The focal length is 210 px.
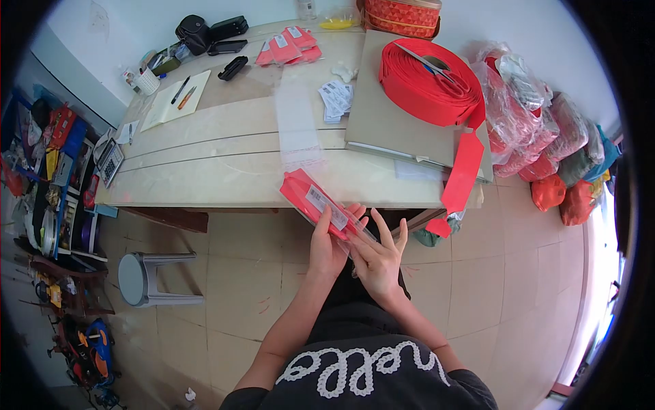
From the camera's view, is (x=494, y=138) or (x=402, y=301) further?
(x=494, y=138)

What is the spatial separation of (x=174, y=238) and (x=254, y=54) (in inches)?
51.87

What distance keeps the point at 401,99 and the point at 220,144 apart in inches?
17.02

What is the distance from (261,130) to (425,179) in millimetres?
383

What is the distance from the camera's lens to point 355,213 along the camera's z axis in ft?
1.154

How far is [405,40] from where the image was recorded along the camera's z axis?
36.7 centimetres

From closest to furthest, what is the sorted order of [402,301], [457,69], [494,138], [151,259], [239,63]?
1. [402,301]
2. [457,69]
3. [239,63]
4. [494,138]
5. [151,259]

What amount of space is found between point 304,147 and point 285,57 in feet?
1.102

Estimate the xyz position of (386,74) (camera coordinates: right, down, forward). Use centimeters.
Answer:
(16.3, -27.9, 36.5)

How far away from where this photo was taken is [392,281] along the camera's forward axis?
29.6cm

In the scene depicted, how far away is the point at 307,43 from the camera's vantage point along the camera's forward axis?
52.4cm

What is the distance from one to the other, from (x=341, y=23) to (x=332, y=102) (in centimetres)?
41.3

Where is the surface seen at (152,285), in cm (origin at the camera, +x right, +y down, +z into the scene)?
(-77.2, 39.6, 75.0)

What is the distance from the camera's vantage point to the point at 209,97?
0.524 metres

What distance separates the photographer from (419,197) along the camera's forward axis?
0.380 m

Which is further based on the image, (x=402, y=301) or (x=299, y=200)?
(x=299, y=200)

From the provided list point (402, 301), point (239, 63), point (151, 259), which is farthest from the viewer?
point (151, 259)

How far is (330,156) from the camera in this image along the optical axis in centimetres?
41.8

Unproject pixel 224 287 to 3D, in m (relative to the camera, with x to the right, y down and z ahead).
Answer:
(-0.522, 0.503, 1.126)

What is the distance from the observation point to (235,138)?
1.524 feet

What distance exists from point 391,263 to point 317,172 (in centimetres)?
22.5

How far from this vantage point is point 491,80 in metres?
0.481
